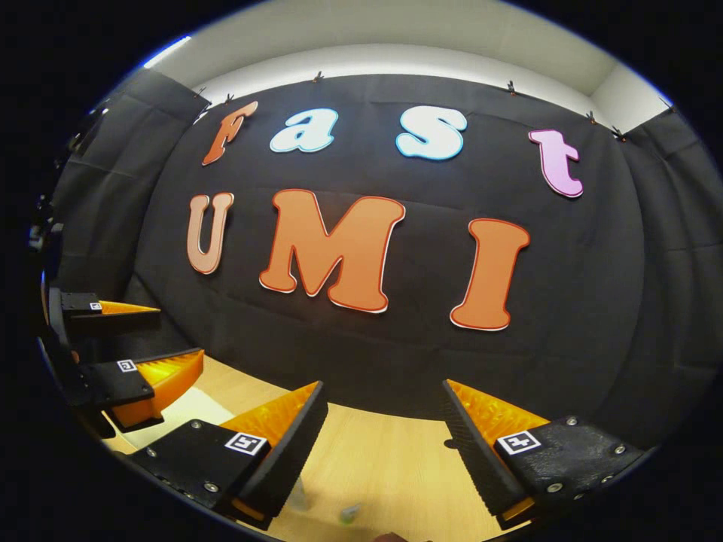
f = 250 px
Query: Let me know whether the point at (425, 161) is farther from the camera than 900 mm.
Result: No
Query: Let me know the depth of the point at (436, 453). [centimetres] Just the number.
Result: 41.6
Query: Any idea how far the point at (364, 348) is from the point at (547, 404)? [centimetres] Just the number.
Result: 61.1
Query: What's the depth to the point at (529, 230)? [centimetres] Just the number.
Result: 49.0
